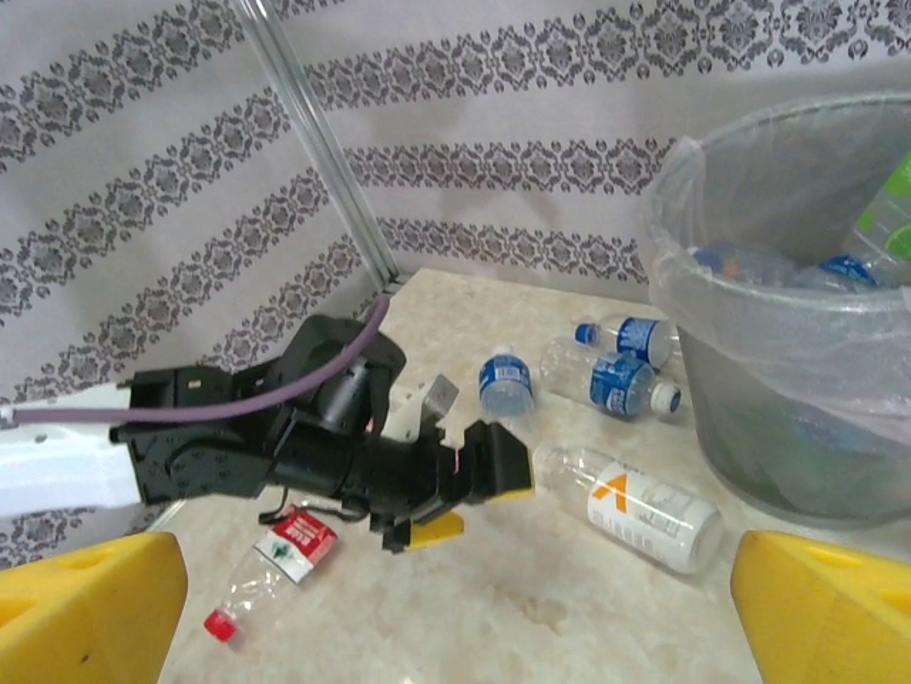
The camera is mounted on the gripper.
Give me the fingertip distance to the bin at (797, 355). I need it in inches. Digits only. -> 12.4
